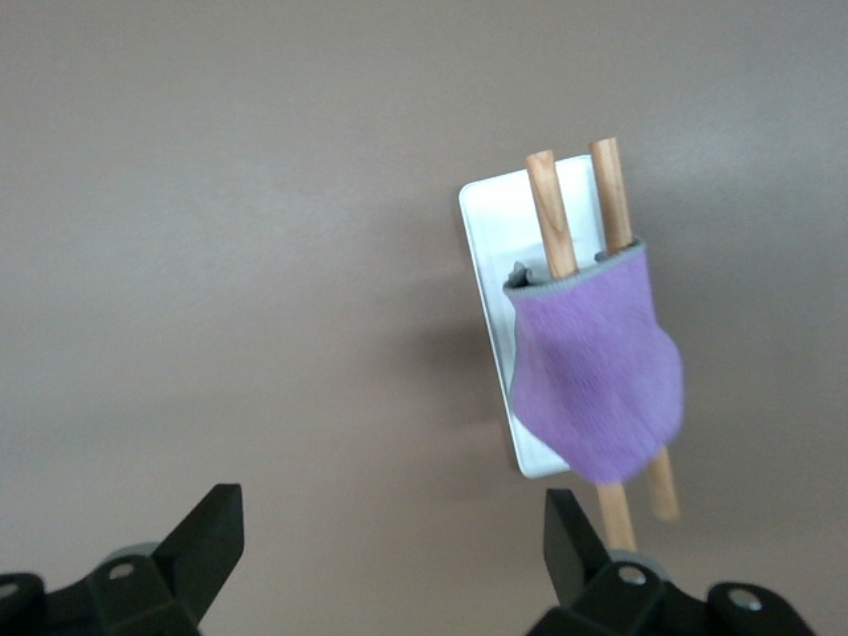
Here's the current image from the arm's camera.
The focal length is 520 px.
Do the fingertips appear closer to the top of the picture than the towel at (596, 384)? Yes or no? no
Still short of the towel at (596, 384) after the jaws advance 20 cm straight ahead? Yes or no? no
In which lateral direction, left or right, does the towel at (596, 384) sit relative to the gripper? right
